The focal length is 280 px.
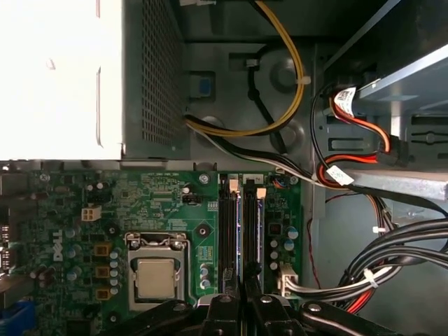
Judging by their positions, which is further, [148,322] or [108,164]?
[108,164]

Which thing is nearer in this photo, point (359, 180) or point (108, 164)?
point (359, 180)

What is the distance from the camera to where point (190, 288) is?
22.7 centimetres

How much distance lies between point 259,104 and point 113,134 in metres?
0.168

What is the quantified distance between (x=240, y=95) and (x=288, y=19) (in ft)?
0.225

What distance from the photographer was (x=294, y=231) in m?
0.220

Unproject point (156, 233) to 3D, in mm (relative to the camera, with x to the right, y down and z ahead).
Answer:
(-54, 50, 225)

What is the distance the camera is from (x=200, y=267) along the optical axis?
0.228 metres

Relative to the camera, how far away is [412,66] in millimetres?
118

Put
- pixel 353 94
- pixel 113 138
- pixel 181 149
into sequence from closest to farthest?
1. pixel 113 138
2. pixel 353 94
3. pixel 181 149

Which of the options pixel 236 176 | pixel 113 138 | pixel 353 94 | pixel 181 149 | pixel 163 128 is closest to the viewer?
pixel 113 138

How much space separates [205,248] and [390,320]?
0.182 meters

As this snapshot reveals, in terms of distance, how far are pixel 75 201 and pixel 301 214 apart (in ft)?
0.621

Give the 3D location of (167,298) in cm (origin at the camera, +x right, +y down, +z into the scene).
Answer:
(-4.6, 10.3, 22.5)

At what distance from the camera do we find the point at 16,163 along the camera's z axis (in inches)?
8.85

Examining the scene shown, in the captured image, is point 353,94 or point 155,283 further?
point 155,283

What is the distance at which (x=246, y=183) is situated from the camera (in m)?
0.220

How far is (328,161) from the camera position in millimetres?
188

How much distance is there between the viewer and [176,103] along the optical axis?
0.580 ft

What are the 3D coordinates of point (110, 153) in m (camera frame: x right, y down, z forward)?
(-0.034, -0.006, 0.084)

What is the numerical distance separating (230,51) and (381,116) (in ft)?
0.447

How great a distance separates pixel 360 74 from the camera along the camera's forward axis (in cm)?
16.4

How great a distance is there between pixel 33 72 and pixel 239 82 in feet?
0.566
